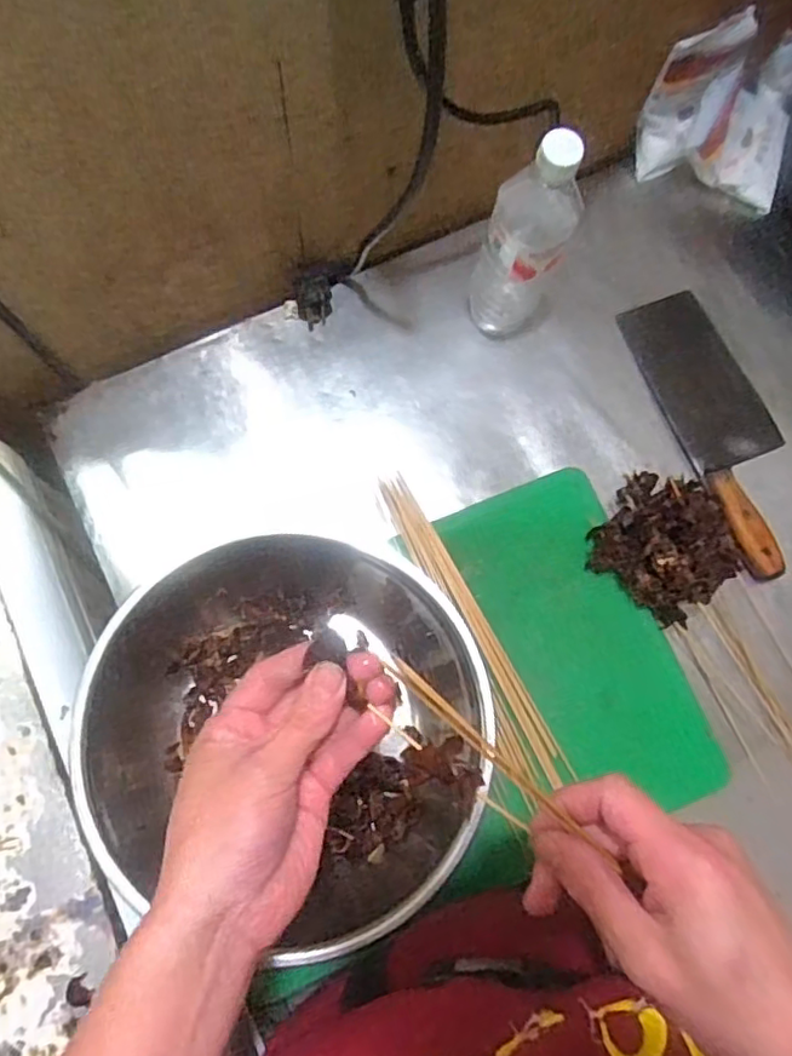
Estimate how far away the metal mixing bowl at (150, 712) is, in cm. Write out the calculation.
Edge pixels: (282, 535), (282, 968)
Actual span ≈ 35.4 cm
Apparent span = 968 − 535 = 433 px
Focal length ≈ 690 px
Depth = focal length × actual span / apparent span = 690 × 35.4 / 433 = 56.4 cm
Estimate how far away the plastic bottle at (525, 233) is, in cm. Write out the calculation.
Edge pixels: (563, 127), (497, 338)
Actual span ≈ 20.2 cm
Apparent span = √((563 − 497)² + (338 − 127)²) = 221 px
Depth = focal length × actual span / apparent span = 690 × 20.2 / 221 = 63.1 cm
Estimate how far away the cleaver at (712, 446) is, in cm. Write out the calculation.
Edge pixels: (635, 308), (783, 574)
Actual span ≈ 31.5 cm
Apparent span = √((783 − 635)² + (574 − 308)²) = 304 px
Depth = focal length × actual span / apparent span = 690 × 31.5 / 304 = 71.5 cm
